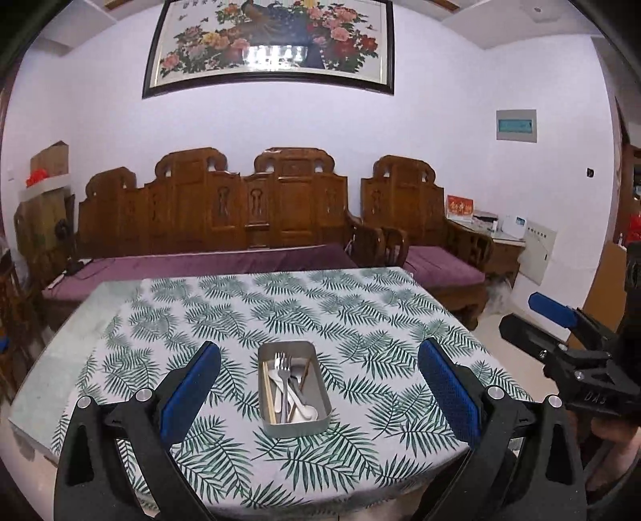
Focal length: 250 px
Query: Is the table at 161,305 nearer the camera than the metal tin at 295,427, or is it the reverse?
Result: metal tin
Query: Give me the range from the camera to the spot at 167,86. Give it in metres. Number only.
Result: 1.09
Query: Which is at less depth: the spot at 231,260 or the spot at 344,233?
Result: spot at 231,260
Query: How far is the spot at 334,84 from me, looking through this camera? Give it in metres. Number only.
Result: 1.32
